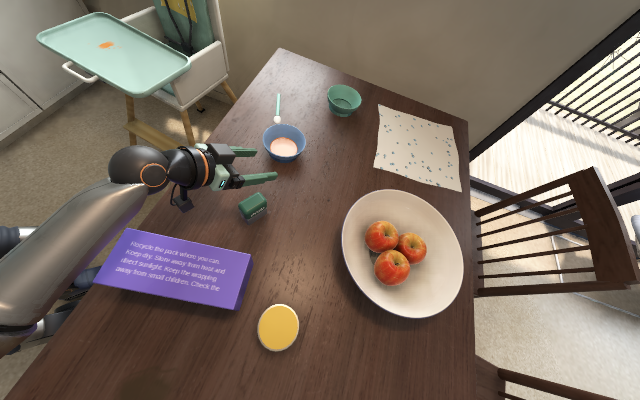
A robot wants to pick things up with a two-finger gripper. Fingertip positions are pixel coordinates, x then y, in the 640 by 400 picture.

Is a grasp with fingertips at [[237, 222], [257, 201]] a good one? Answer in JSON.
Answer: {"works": false, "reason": "finger_hits_object"}

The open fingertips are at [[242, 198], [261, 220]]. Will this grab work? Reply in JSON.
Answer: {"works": true}

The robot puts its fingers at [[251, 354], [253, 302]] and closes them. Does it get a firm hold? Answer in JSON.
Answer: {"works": false, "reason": "slips"}

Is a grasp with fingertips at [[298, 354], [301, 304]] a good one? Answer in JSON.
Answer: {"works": false, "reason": "slips"}

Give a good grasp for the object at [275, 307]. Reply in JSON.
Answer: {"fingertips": [[274, 352], [280, 302]]}

